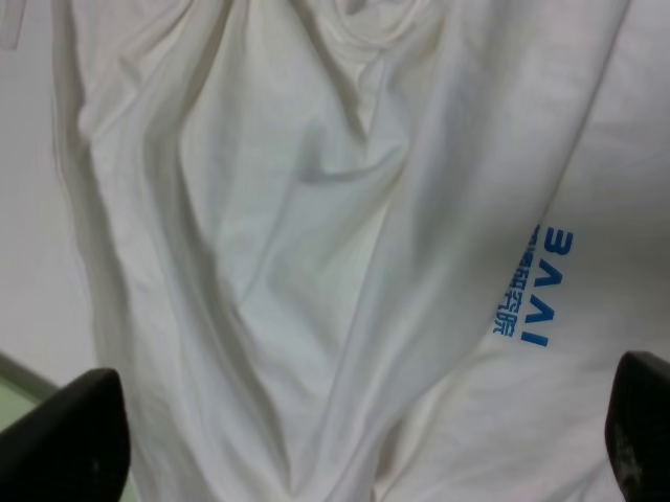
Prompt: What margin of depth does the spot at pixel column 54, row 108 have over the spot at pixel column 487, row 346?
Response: around 5.4 cm

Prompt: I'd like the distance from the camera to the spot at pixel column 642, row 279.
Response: around 27.8 cm

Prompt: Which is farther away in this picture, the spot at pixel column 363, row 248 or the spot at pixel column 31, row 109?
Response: the spot at pixel column 31, row 109

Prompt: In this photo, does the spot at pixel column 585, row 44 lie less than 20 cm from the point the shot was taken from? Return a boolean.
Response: false

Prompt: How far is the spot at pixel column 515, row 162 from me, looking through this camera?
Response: around 28.5 cm

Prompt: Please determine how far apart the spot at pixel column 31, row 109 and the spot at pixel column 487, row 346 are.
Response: around 26.3 cm

